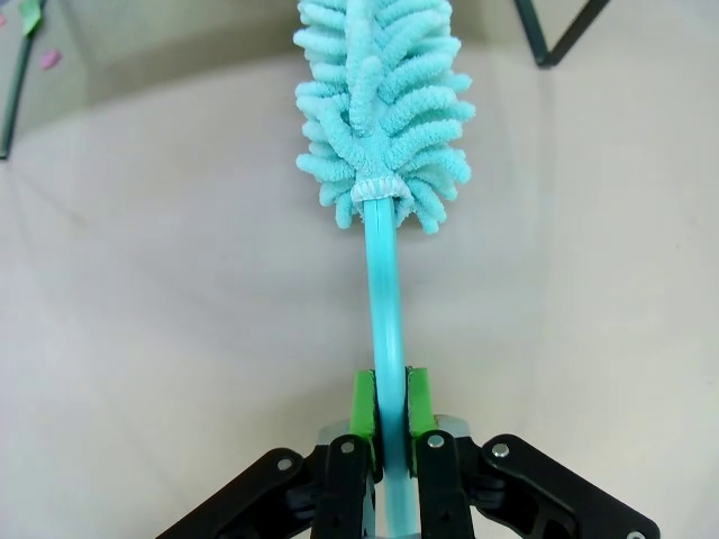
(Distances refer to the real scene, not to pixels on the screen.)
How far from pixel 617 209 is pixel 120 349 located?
31.2 cm

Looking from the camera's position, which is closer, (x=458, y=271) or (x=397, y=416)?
(x=397, y=416)

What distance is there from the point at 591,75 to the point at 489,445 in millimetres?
239

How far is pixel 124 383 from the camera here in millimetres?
215

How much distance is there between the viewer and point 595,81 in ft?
0.700

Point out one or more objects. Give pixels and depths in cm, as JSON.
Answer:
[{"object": "duster", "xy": [382, 102], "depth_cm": 13.0}]

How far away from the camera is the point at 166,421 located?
0.701 ft

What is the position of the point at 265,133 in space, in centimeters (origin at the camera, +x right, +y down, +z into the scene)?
(-5.5, -8.1, 21.6)

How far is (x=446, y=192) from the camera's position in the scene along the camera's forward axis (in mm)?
154

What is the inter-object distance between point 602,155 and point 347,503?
0.769 feet

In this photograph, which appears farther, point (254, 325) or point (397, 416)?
point (254, 325)

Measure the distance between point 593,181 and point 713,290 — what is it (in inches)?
4.98

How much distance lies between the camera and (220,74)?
217mm

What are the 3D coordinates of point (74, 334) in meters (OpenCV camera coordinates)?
(-0.187, 0.037, 0.216)

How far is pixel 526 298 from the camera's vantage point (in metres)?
0.212

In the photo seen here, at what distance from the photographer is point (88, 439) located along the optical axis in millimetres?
215

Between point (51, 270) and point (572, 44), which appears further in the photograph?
point (51, 270)

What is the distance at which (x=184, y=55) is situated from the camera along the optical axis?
8.60 inches
